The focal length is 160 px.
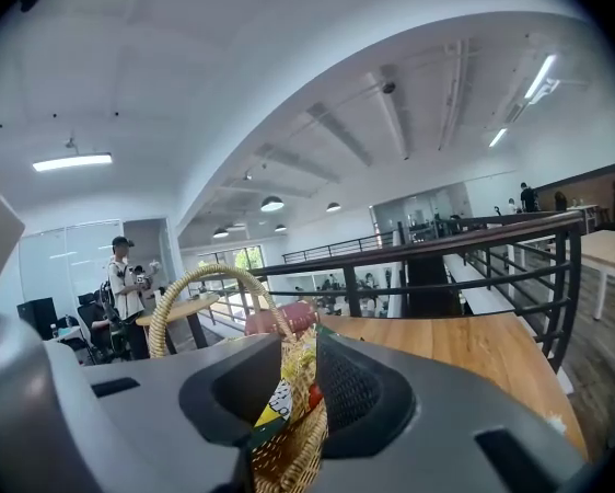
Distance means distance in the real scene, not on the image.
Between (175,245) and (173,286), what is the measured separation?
372.1 cm

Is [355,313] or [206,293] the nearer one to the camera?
[355,313]

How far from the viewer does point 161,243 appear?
9.313 ft

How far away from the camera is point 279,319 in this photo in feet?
0.663

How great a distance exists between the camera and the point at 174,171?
9.406 feet

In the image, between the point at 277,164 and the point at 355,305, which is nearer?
the point at 355,305

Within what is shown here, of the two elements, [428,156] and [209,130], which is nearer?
[209,130]

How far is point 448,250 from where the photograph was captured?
0.648m

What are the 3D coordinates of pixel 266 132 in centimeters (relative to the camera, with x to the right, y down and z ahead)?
(-34.7, -101.8, 128.2)

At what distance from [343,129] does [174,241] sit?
4669mm

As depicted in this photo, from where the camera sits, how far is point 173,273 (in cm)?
276.3

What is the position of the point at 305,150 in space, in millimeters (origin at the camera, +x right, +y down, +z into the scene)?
(-16, -2626, 4215)

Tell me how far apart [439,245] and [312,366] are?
0.827 meters

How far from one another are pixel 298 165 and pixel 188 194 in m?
3.259

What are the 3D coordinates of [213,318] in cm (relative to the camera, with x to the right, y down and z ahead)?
(-166.4, 128.2, 254.3)

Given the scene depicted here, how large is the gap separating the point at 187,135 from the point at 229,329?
344.8 centimetres

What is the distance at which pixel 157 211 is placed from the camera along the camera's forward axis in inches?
100.72

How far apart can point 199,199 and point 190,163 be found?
714 mm

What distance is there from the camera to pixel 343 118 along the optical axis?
3.299 meters

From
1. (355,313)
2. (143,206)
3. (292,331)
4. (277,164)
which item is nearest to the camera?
(292,331)

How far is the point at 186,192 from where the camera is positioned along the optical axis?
2.389 m

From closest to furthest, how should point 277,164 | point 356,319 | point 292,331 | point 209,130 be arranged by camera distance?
point 292,331
point 356,319
point 209,130
point 277,164

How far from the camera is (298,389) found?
0.110 m
